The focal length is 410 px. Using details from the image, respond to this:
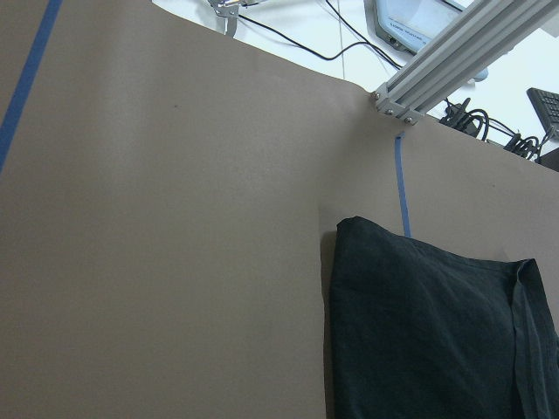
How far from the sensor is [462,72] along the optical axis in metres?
0.459

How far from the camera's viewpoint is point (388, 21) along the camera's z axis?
0.781 m

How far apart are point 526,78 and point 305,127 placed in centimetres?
89.7

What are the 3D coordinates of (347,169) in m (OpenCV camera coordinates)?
(0.077, -0.048, 0.464)

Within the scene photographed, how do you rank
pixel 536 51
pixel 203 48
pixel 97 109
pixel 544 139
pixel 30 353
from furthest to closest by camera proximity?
pixel 536 51
pixel 544 139
pixel 203 48
pixel 97 109
pixel 30 353

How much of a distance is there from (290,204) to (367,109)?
0.196 meters

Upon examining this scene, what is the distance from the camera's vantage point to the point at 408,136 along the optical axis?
541 millimetres

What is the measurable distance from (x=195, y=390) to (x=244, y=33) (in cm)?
52.2

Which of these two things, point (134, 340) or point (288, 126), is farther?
point (288, 126)

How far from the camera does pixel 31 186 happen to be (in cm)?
30.0

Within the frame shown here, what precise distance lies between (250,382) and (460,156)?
0.440 m

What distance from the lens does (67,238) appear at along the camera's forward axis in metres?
0.298

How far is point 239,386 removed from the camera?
315mm

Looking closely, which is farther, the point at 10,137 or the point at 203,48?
the point at 203,48

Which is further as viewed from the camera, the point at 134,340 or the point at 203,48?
the point at 203,48

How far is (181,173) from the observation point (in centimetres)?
36.2

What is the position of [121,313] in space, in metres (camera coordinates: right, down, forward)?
(-0.115, 0.074, 0.296)

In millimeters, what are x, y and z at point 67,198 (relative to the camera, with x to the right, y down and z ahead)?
(-161, -10, 309)

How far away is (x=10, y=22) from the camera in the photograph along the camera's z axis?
1.116 ft

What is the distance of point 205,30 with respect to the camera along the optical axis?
0.441m

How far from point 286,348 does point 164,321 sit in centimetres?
10.6

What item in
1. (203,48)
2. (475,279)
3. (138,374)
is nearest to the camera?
(138,374)

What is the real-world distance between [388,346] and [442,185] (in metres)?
0.251
